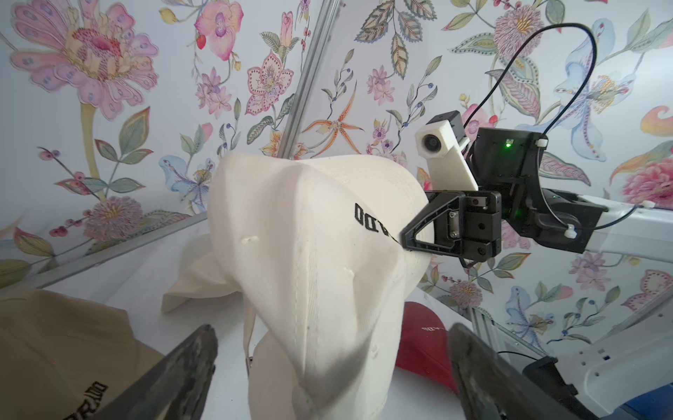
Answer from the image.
the tan cap at column 73, row 357 forward offset from the jaw tips along the gripper's pointing direction ... 7.6 cm
finger alignment to the tan cap at column 73, row 357 ... 24.6 cm to the left, 13.4 cm down
